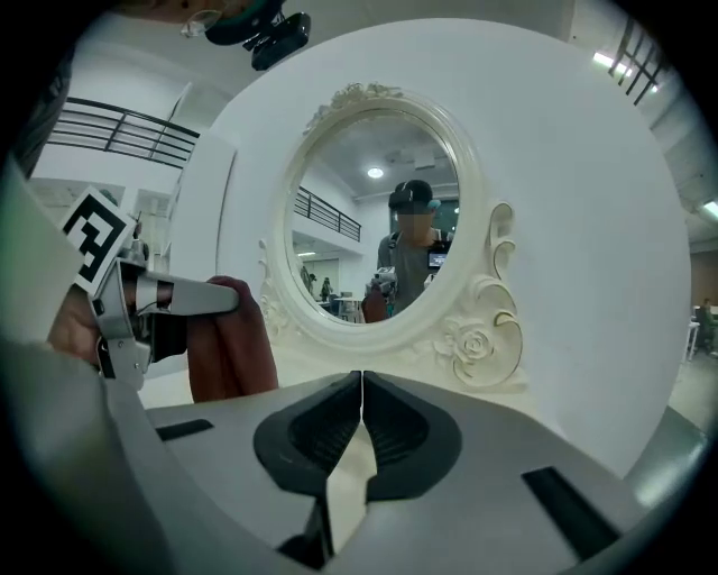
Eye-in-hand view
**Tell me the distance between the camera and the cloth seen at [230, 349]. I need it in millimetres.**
149 mm.

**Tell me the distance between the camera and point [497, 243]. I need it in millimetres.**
219 mm.

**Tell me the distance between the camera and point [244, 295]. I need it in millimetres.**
172 mm.

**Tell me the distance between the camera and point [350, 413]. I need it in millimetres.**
90 mm.

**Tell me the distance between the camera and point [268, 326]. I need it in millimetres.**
458 mm.

